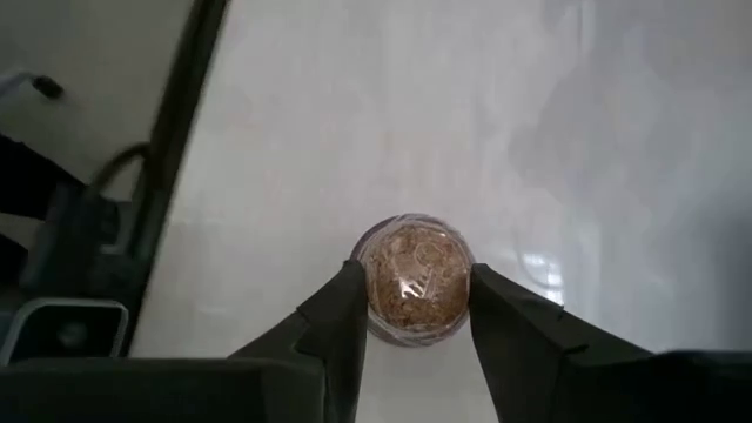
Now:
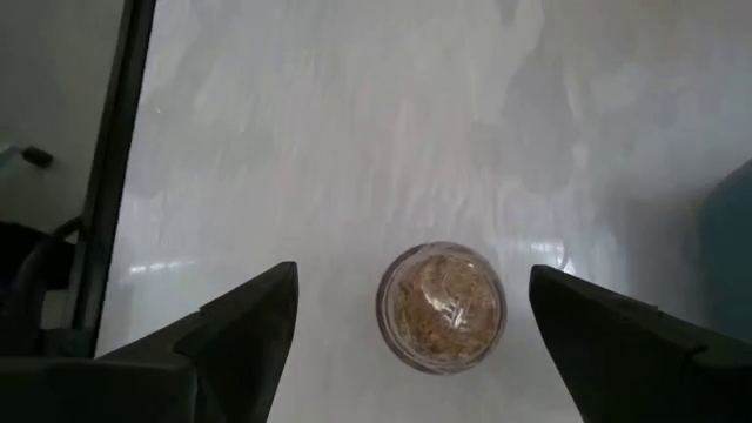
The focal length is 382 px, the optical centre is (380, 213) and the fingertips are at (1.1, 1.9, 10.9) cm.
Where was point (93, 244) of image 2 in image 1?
[156, 174]
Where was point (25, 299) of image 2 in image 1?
[91, 217]
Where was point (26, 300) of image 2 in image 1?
[91, 218]
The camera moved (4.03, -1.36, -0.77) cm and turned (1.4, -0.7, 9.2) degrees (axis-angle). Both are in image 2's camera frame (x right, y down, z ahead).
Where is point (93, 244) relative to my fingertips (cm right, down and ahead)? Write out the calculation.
Match in image 1: (156, 174)
Lens distortion: small
With the camera's turn undone = (156, 174) rotated by (-1.4, 0.7, -9.2) degrees = (160, 219)
Shift in x = 160 − 93 = 67 px
Pixels from centre = 160 − 380 = -220 px
Depth = (focal length × move right − pixels from centre × move ahead) / shift = (382 × 4.03 − (-220) × (-0.77)) / 67 = (1539.46 − 169.4) / 67 = 1370.06 / 67 = 20.4 cm
Right of the camera ≈ -15.6 cm
Down from the camera ≈ 1.7 cm
Offset = (right, down, depth) − fingertips = (-15.6, 1.7, 20.4) − (1.1, 1.9, 10.9) = (-16.7, -0.2, 9.5) cm
Between the fingers? no
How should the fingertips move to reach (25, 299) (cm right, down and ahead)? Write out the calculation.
Match in image 1: (91, 217)
Lens distortion: small
With the camera's turn undone = (91, 217) rotated by (-1.4, 0.7, -9.2) degrees = (103, 272)
Shift in x = 103 − 25 = 78 px
Pixels from centre = 103 − 380 = -277 px
Depth = (focal length × move right − pixels from centre × move ahead) / shift = (382 × 4.03 − (-277) × (-0.77)) / 78 = (1539.46 − 213.29) / 78 = 1326.17 / 78 = 17.0 cm
Right of the camera ≈ -16.1 cm
Down from the camera ≈ 3.9 cm
Offset = (right, down, depth) − fingertips = (-16.1, 3.9, 17.0) − (1.1, 1.9, 10.9) = (-17.2, 2.0, 6.1) cm
Between the fingers? no
